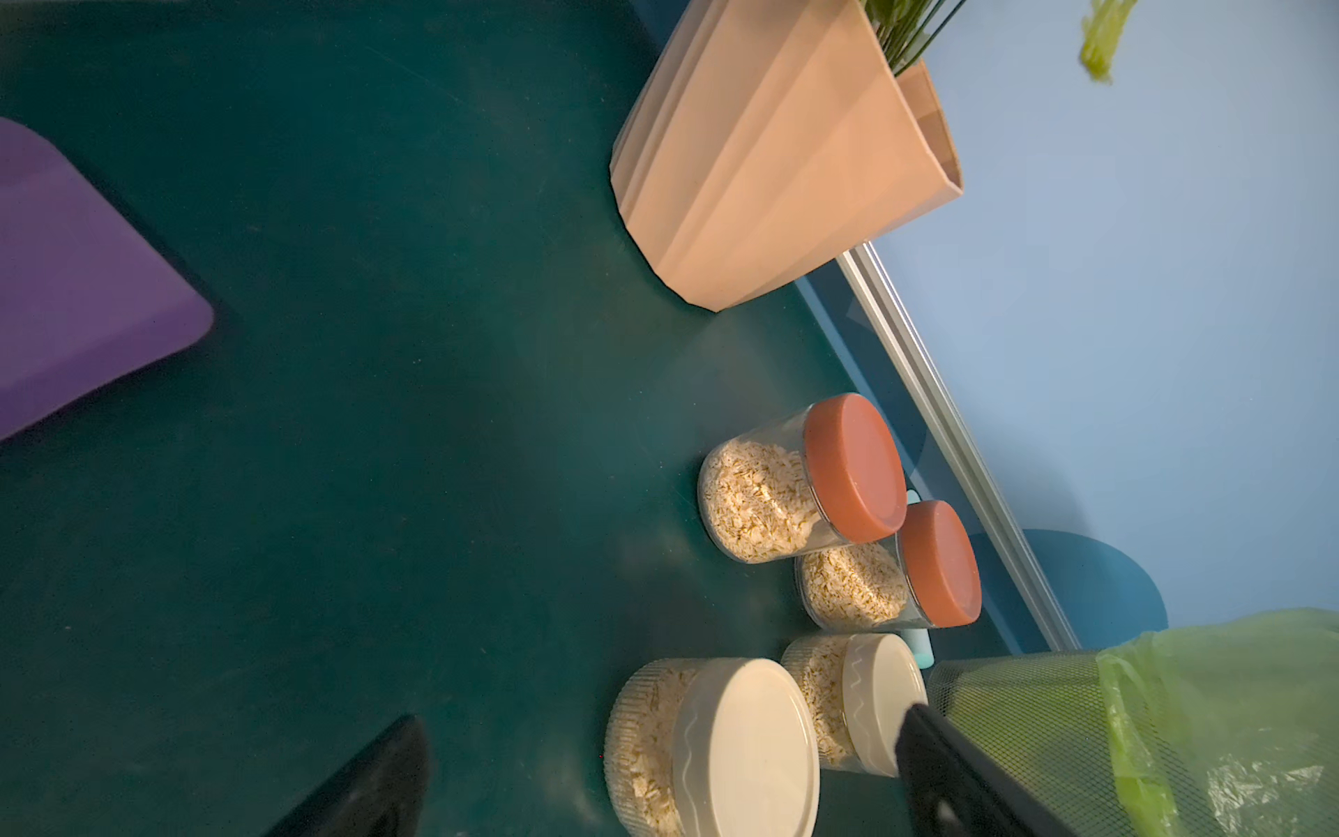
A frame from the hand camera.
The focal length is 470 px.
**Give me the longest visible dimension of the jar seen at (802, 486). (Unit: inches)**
4.7 in

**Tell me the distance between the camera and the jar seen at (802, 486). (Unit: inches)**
10.1 in

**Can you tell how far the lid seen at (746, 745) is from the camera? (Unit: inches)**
7.2 in

